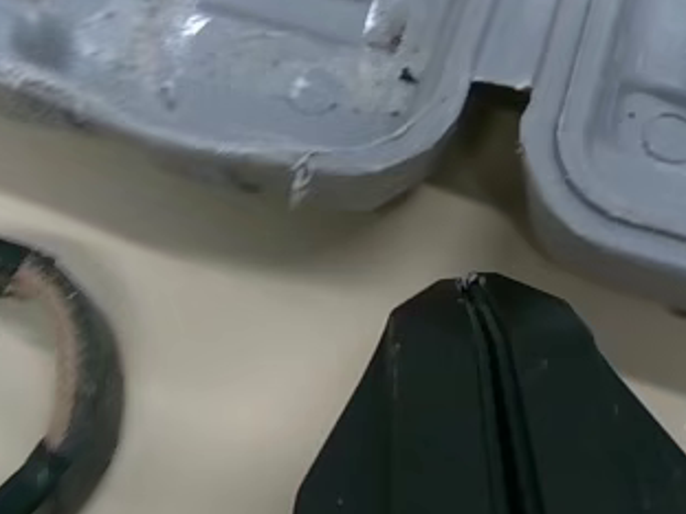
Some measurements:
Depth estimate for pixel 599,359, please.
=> 7.2cm.
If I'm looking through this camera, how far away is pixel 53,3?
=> 12.9cm.
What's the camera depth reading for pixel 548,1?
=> 10.9cm.
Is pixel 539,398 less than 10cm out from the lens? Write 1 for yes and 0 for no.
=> 1
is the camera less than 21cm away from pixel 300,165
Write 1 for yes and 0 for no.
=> 1
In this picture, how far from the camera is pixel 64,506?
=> 10.7cm.
